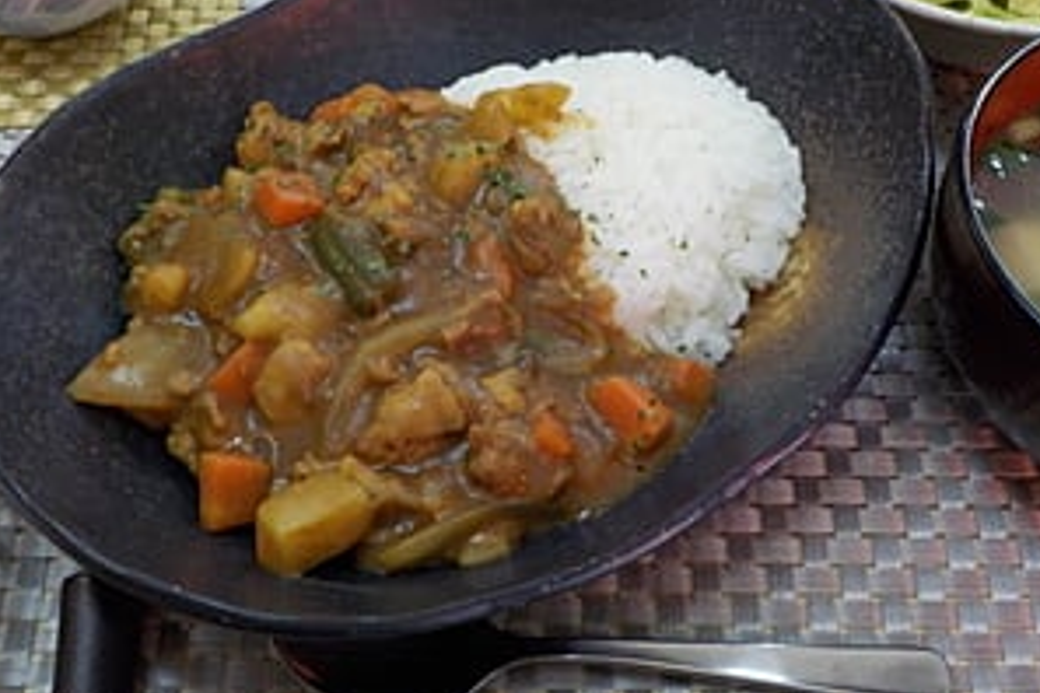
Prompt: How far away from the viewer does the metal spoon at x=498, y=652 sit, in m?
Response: ~0.43 m

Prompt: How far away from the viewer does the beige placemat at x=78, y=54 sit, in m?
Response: ~0.54 m

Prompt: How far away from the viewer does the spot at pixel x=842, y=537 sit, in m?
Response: ~0.46 m

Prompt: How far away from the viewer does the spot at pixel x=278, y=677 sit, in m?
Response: ~0.43 m

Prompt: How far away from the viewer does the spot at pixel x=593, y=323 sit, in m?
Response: ~0.46 m

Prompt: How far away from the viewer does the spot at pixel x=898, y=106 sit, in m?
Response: ~0.47 m

